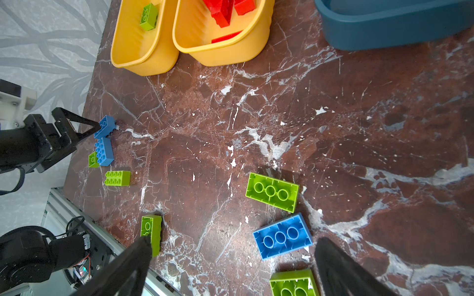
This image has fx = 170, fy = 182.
- If an editor dragged the two together until they overlapped, respecting occlusion by depth, which of the short green brick @ (x=117, y=178) or the long green brick @ (x=295, y=283) would get covered? Answer in JSON.
- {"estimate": "the short green brick"}
- If the two were slid sideways, each keeping its distance from the camera, until they overlapped in the picture, which of the short green brick @ (x=117, y=178) or the sorted green brick @ (x=274, y=191) would be on top? Answer in JSON.
- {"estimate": "the sorted green brick"}
- If you walked around to the far side and faced the camera, would the blue brick @ (x=284, y=236) be on your left or right relative to the short green brick @ (x=117, y=178)? Answer in JSON.
- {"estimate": "left"}
- If I want to set a napkin beside the short green brick @ (x=117, y=178) on the side away from the long green brick @ (x=295, y=283), which side of the short green brick @ (x=117, y=178) is that in the image, right or left? Answer in JSON.
- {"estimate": "left"}
- In image coordinates where y increases downward, which object has the bigger y value: the sorted green brick @ (x=274, y=191) or the long green brick @ (x=295, y=283)? Answer in JSON.
- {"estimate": "the long green brick"}
- If a horizontal line sweeps down the photo from its top edge, which would it touch first, the short green brick @ (x=117, y=178) or the long green brick @ (x=295, y=283)? Answer in JSON.
- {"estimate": "the short green brick"}
